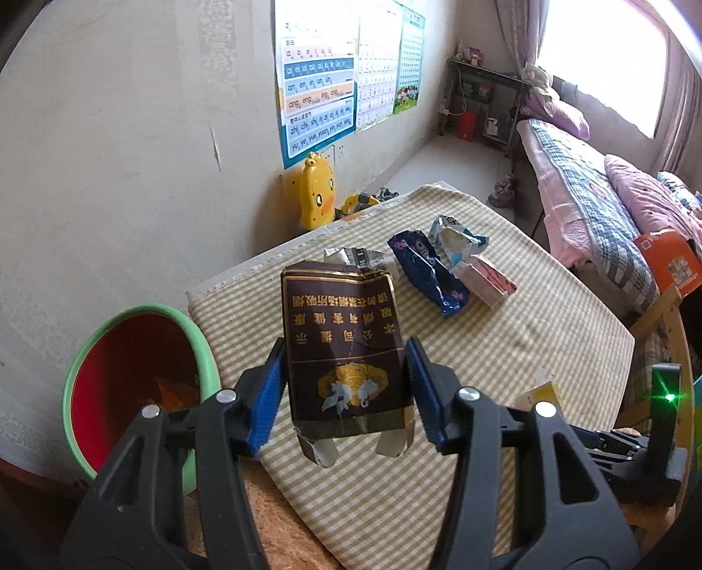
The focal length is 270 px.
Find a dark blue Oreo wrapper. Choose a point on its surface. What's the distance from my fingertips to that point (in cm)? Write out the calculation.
Where the fingertips would meet: at (349, 346), depth ≈ 13.1 cm
Dark blue Oreo wrapper: at (410, 246), depth ≈ 32.9 cm
Forward = object depth - fingertip depth = 32.9 - 13.1 = 19.8 cm
Right of the fingertips ≈ 7.6 cm
Down from the fingertips ≈ -7.1 cm
Straight-line distance = sqrt(forward^2 + right^2 + down^2) = sqrt(19.8^2 + 7.6^2 + (-7.1)^2) = 22.4 cm
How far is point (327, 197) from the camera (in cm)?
75.2
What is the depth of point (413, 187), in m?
1.376
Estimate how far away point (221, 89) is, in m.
0.376
